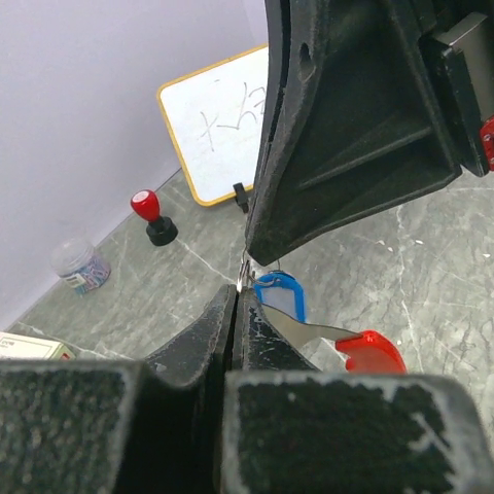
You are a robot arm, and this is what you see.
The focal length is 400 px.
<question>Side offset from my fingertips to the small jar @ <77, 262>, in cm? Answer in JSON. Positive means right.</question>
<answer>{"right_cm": -23.5}</answer>
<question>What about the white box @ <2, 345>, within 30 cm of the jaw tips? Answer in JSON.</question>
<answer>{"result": false}</answer>
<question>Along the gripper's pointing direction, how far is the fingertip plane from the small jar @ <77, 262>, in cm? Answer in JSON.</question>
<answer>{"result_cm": 23.7}</answer>
